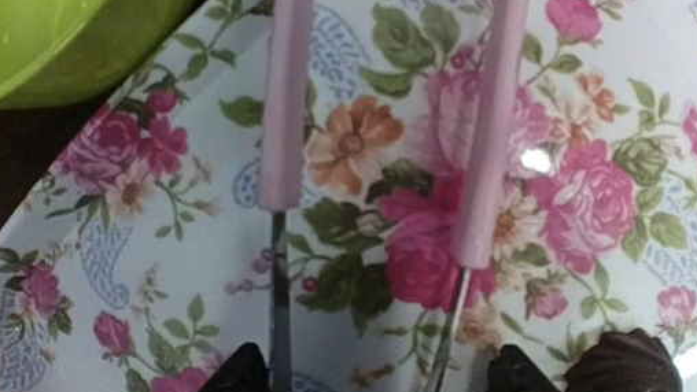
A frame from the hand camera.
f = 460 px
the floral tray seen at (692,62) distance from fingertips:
11 centimeters.
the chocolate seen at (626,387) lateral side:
Right.
